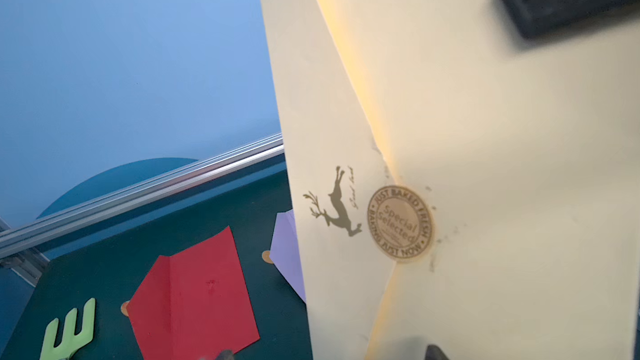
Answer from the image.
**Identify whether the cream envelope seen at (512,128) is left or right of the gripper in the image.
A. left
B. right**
B. right

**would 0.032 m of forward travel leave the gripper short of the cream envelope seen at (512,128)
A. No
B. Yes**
A. No

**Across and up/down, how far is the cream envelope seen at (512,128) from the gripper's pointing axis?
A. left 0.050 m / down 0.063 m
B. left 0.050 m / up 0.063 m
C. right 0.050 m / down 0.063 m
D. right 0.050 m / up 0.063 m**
D. right 0.050 m / up 0.063 m

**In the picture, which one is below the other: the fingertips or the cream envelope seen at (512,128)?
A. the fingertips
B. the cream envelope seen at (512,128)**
A. the fingertips

